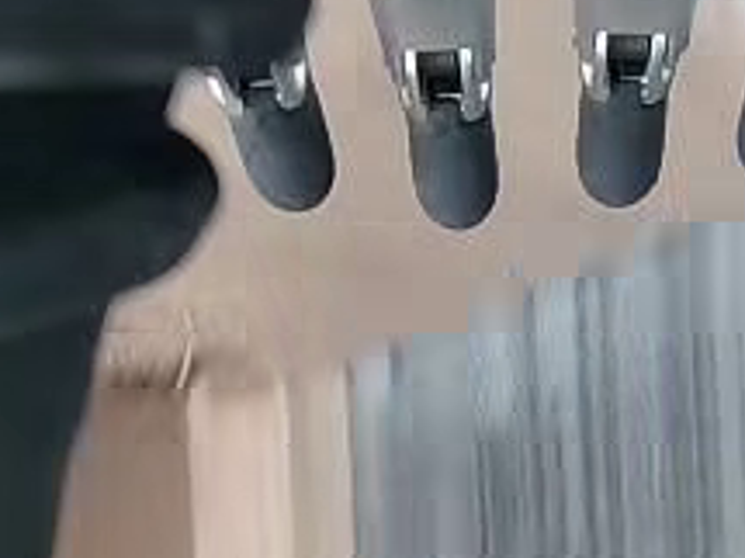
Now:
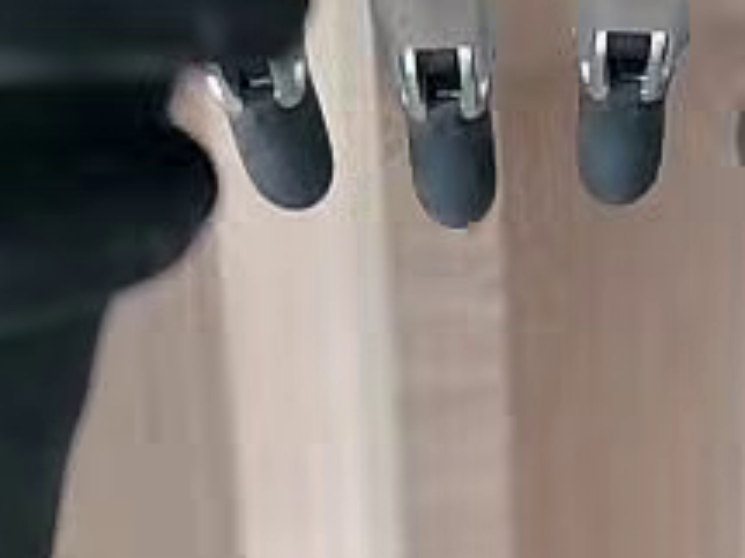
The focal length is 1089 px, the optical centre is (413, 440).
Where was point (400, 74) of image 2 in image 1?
on the gripper
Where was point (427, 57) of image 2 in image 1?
on the gripper
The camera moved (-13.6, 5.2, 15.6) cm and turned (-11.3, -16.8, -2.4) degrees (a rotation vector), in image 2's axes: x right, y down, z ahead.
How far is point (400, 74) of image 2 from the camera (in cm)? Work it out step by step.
In image 1: it moves with the camera, so can't triangulate
Depth by eye ≈ 15.2 cm
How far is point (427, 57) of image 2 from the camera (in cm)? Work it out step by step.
In image 1: it moves with the camera, so can't triangulate
Depth by eye ≈ 14.4 cm
